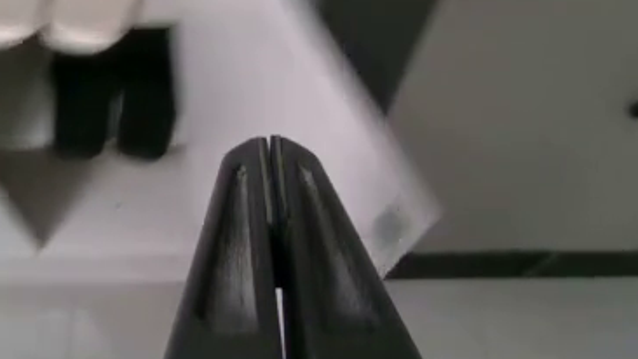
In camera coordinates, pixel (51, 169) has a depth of 89.7 centimetres.
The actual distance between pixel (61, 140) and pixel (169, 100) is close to 14.3 centimetres.
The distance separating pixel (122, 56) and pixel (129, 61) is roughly 1.3 centimetres.
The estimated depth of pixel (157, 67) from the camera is 71.8 centimetres.
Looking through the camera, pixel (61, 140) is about 66.3 centimetres away.
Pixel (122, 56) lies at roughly 71.6 centimetres from the camera.
